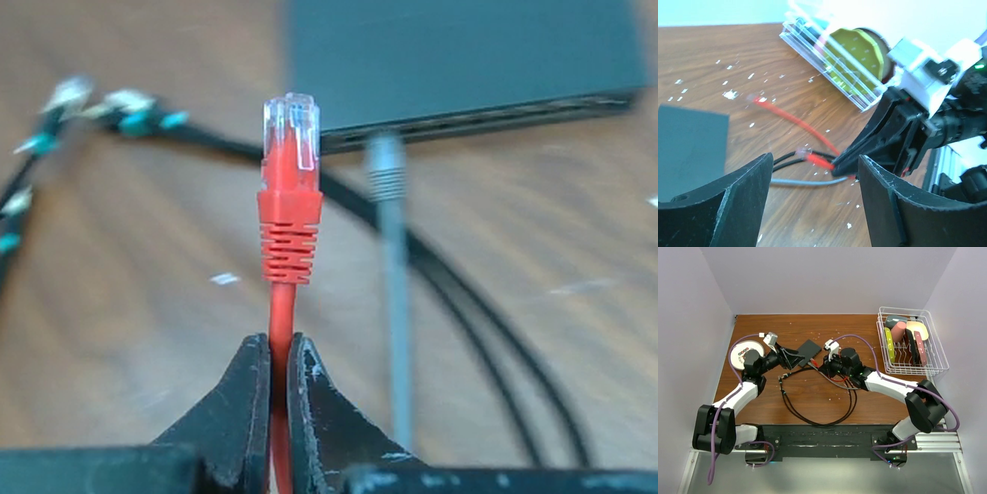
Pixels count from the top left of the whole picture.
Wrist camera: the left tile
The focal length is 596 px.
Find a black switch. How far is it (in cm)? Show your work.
Location: (462, 20)
Edge pixels: (285, 55), (635, 3)
Span in pixels = √((635 - 285)² + (55 - 3)²) = 354 px
True span ≈ 15.7 cm
Depth = focal length · true span / span in pixels = 596 · 15.7 / 354 = 26.4 cm
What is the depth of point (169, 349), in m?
0.293
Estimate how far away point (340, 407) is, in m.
0.101
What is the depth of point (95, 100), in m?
0.339
